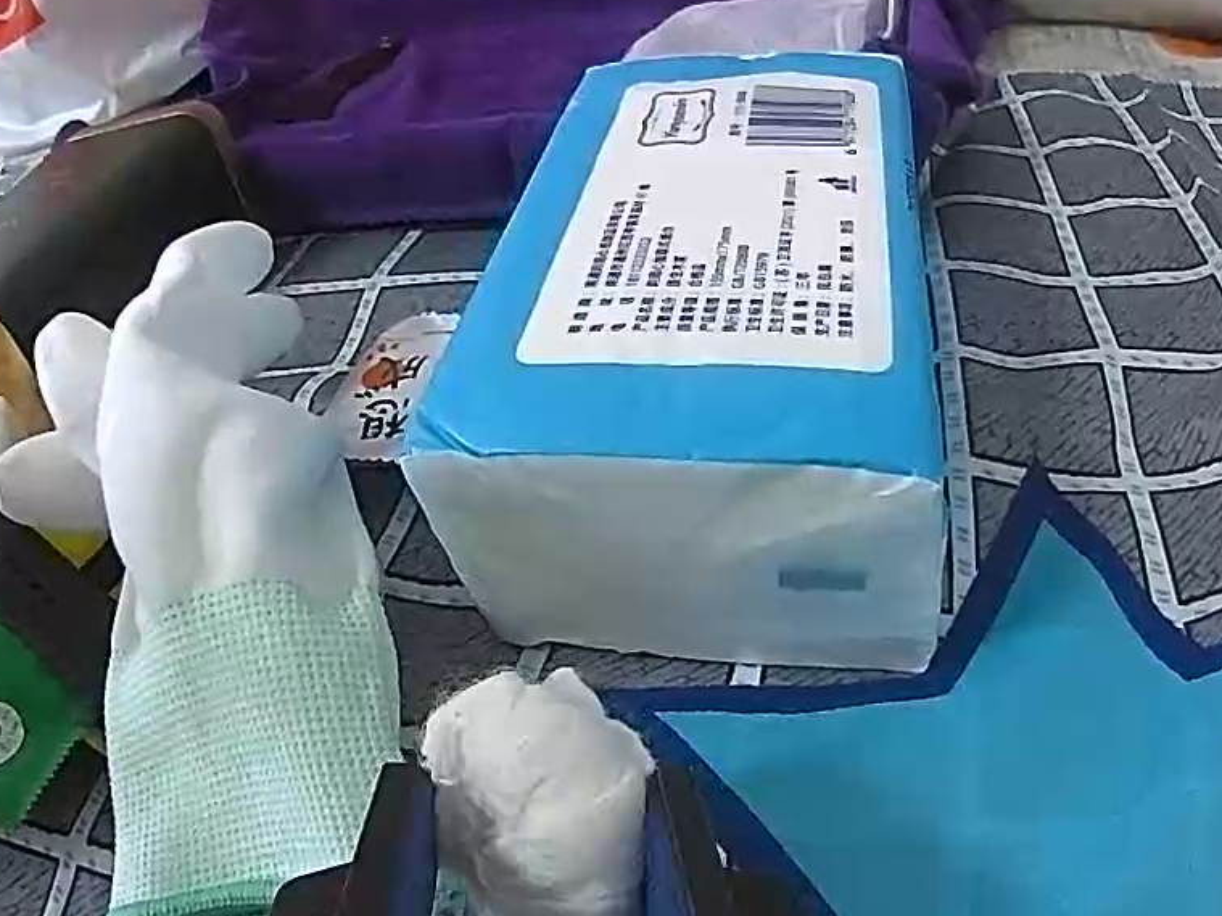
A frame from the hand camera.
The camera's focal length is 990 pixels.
If the blue tissue pack slides left in the image, does the sideways gap between it and the blue felt star get smaller?
no

Facing the lens head-on, would the blue felt star be off to your right or left?
left

Which half of the photo should I crop off to keep the part of the purple towel at pixel x=404, y=97, right or left?
right

